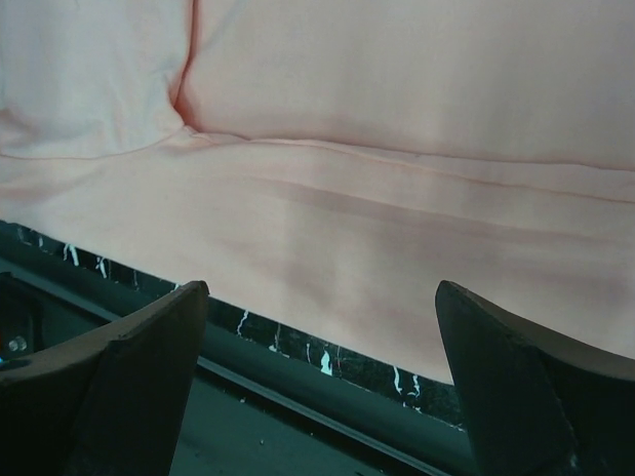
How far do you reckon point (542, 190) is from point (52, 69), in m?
0.328
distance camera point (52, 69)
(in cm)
29.2
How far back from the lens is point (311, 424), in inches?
9.5
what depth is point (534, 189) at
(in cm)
16.3
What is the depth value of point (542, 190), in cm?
16.1
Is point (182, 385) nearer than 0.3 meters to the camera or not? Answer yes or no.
yes
